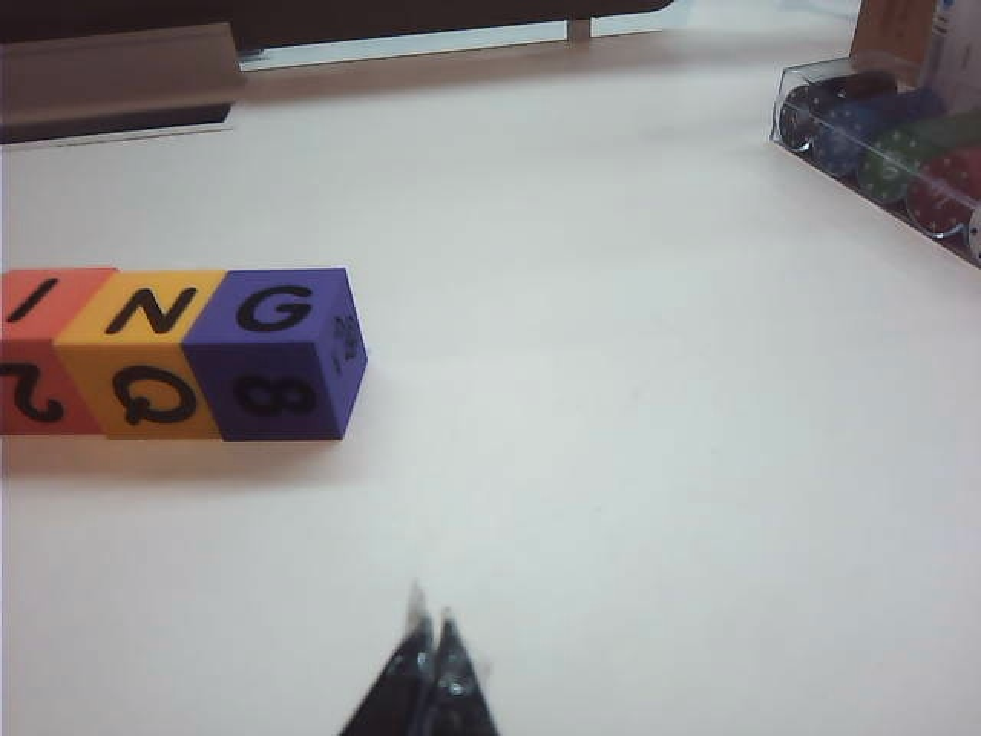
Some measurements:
- How far to go forward till I'm level with the yellow block?
(A) 8.2cm
(B) 17.9cm
(C) 38.8cm
(D) 84.4cm
- (B)
- distance left right from fingers to the yellow block?
(A) 14.8cm right
(B) 14.8cm left
- (B)
